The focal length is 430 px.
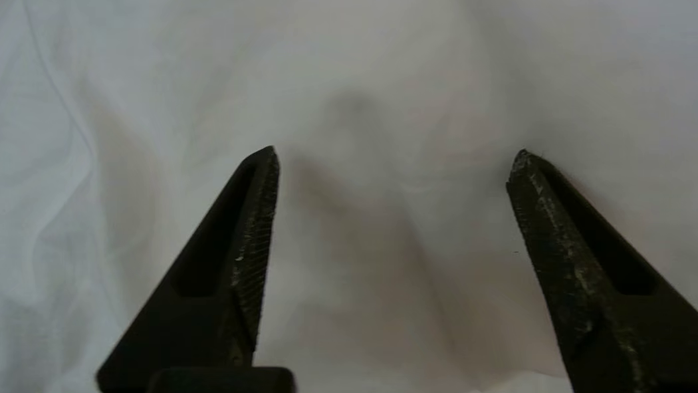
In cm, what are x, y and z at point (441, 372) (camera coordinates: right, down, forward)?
(3.2, 6.2, 15.1)

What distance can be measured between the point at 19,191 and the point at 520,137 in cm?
19.4

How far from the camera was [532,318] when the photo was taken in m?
0.140

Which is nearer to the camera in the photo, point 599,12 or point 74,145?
point 599,12

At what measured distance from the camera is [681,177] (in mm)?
126

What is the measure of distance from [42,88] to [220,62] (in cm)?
8.0

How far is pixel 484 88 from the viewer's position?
0.135 meters

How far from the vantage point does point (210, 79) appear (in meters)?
0.162

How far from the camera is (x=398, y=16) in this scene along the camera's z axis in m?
0.136

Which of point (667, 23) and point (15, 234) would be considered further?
point (15, 234)

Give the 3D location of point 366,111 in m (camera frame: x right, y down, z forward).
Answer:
(0.006, -0.028, 0.142)

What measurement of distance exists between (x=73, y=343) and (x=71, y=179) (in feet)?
0.214

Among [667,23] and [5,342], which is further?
[5,342]

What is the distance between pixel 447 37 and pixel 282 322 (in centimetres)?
11.0

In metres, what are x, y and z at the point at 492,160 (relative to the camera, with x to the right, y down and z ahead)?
(0.047, -0.012, 0.138)

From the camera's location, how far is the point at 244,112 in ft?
0.516

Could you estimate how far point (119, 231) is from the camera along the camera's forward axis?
0.161m

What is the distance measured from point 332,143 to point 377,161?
1.7 centimetres

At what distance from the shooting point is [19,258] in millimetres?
176

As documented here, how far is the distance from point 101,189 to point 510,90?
0.490 ft

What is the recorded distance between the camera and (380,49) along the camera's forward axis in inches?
5.45
